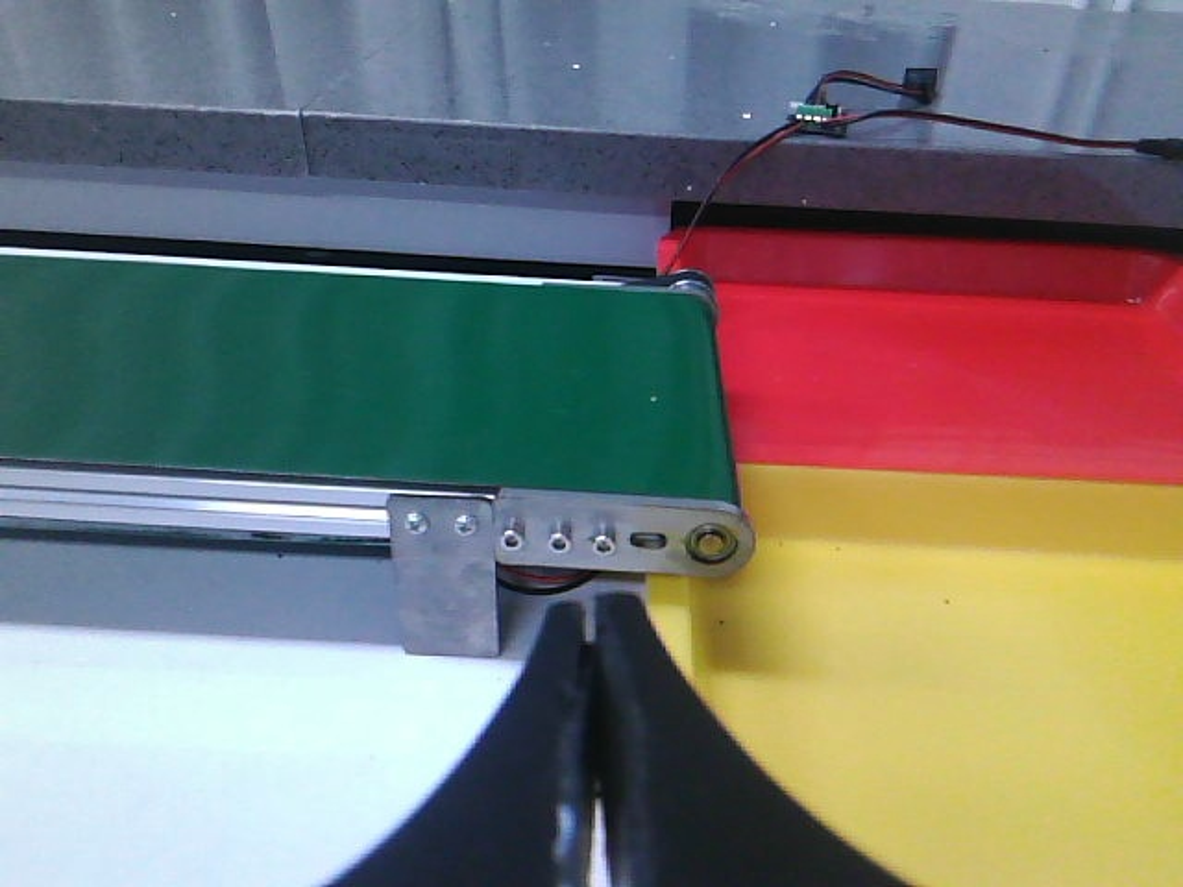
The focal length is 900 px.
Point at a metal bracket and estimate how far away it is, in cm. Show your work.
Location: (440, 534)
Edges: (395, 577), (493, 572)
Span in pixels = √((493 − 395)² + (577 − 572)²) = 98 px
Real span ≈ 3.3 cm
Depth = focal length × real span / span in pixels = 900 × 3.3 / 98 = 30.3 cm
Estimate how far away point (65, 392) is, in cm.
32.9
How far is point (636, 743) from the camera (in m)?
0.081
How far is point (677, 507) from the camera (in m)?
0.281
